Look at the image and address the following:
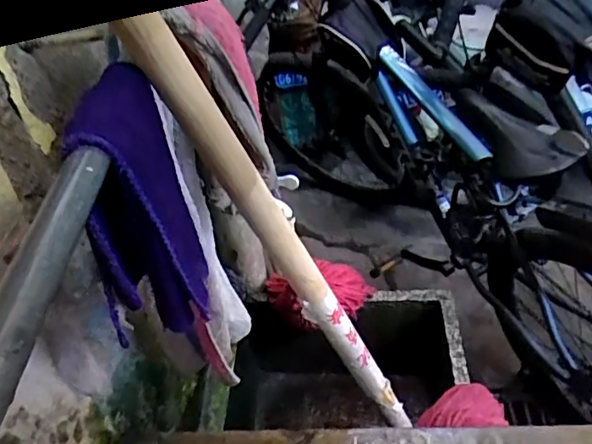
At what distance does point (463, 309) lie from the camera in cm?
165.6

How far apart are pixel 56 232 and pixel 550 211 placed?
0.850 m

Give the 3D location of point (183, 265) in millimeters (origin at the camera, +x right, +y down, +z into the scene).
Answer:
(-74, 29, 373)

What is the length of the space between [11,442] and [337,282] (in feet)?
2.352

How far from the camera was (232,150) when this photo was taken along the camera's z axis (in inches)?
16.28

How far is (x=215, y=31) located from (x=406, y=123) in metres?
1.203

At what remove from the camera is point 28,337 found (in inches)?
8.56

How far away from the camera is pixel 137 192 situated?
12.66 inches

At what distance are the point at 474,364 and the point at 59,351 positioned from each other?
1.122m

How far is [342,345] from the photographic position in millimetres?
599

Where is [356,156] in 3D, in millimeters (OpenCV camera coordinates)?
(201, -219, 1880)

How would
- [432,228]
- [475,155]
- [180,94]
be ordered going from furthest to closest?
[432,228] → [475,155] → [180,94]

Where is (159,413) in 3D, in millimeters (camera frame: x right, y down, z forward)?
(-181, 254, 749)

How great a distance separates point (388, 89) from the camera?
1.389 metres

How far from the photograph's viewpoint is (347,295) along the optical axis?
107.8cm

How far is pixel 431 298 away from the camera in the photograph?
3.629 ft

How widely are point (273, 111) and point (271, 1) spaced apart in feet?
1.962

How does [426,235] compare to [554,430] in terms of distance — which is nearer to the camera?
[554,430]

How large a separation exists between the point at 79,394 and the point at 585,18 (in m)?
1.148

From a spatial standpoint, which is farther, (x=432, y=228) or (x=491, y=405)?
(x=432, y=228)

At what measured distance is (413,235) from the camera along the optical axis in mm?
1733

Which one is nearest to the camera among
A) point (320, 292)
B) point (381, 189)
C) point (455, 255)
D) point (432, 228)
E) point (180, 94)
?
point (180, 94)

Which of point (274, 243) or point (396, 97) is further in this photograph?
point (396, 97)
